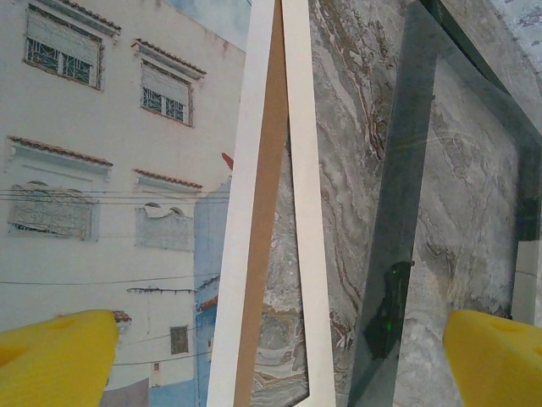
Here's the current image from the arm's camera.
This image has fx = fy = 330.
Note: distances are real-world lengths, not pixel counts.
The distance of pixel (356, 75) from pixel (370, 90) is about 0.7 inches.
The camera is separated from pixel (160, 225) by 6.4 inches.
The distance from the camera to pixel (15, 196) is 5.0 inches.
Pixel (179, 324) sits 6.5 inches from the camera.
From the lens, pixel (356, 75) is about 10.2 inches away.
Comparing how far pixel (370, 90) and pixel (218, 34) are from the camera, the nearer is pixel (218, 34).
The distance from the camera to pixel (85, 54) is 5.6 inches.
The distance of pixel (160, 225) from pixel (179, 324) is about 2.0 inches.
